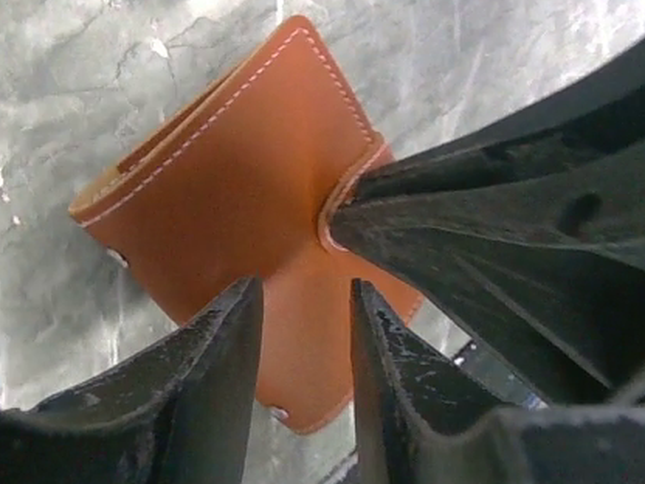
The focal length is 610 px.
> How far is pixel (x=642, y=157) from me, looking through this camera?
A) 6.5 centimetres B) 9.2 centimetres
B
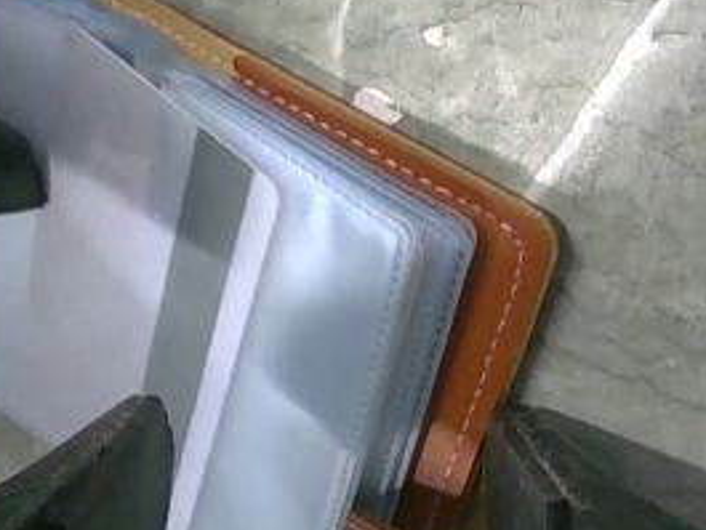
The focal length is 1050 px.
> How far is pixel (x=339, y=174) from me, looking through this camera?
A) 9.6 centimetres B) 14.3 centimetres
B
